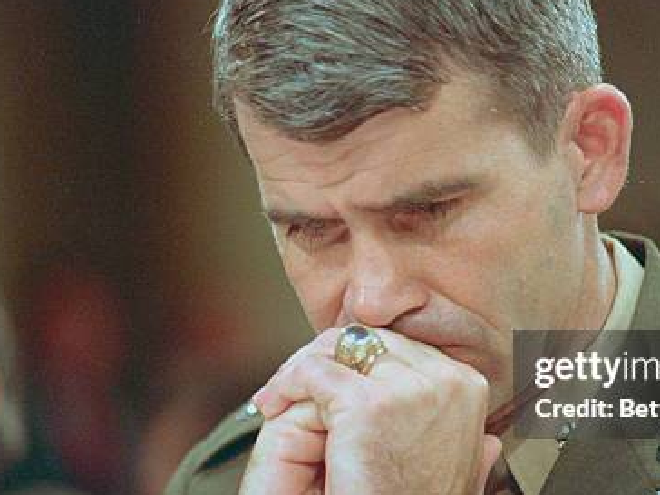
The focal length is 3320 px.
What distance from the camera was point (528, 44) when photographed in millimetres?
5702

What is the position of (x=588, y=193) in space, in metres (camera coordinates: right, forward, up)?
(0.46, 5.94, 0.10)

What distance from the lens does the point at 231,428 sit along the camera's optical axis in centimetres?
627

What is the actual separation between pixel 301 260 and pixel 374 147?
0.35 metres

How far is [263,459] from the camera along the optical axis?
19.2 ft

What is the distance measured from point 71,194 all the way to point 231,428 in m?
0.54

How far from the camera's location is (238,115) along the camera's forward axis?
598 centimetres

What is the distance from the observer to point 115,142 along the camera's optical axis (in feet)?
20.6

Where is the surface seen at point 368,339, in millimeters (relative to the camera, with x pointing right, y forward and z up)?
(68, 5804, -162)

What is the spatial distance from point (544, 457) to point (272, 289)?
599mm

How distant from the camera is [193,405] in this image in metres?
6.32

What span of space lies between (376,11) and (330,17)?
0.08 m

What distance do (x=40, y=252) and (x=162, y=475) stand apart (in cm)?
48

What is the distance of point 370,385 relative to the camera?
224 inches

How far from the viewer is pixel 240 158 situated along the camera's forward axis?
6101 millimetres

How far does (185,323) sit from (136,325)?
0.09 metres

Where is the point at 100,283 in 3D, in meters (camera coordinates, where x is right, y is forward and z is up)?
(-0.43, 6.30, -0.07)

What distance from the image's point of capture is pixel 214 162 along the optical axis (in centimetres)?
618
